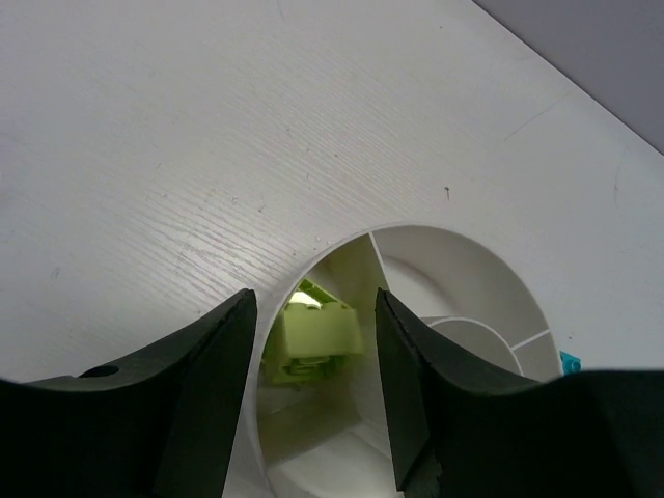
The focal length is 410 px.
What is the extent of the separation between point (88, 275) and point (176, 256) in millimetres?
48

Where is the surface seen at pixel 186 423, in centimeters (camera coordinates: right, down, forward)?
(-2.9, 3.4, 8.1)

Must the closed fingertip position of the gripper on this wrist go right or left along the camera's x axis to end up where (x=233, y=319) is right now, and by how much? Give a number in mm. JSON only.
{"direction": "left", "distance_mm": 22}

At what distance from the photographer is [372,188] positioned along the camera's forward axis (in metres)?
0.288

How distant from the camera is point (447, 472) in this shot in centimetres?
6.6

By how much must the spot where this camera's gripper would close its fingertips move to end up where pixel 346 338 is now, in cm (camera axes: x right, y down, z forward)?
(1.2, 2.0, 2.9)

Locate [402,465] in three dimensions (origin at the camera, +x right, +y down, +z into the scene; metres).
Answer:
(0.017, 0.050, 0.096)

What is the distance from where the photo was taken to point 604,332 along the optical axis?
32.9 cm

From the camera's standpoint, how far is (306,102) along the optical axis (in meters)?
0.284

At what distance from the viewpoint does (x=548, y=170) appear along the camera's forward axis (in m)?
0.339

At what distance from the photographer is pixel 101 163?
238mm

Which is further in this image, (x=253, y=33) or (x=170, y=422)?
(x=253, y=33)

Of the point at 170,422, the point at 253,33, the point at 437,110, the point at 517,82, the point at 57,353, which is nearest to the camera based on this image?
the point at 170,422

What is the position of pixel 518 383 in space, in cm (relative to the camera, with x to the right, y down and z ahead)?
(3.2, 2.2, 6.9)

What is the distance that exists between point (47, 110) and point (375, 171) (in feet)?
0.676

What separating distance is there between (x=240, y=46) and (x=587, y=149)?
11.98 inches

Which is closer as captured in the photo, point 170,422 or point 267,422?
point 170,422

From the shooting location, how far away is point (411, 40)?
12.55 inches

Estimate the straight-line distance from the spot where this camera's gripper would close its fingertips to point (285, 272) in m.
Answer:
0.113

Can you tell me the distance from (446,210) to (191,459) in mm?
259

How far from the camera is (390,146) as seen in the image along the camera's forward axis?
298 millimetres

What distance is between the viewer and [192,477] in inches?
3.36

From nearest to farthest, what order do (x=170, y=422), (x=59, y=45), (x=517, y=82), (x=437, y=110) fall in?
(x=170, y=422)
(x=59, y=45)
(x=437, y=110)
(x=517, y=82)

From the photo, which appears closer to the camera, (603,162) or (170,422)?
(170,422)

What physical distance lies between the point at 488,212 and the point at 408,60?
5.25 inches

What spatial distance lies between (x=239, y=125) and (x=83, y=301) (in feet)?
0.466

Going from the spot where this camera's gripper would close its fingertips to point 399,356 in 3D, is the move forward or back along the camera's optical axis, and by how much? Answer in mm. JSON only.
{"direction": "back", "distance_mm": 51}
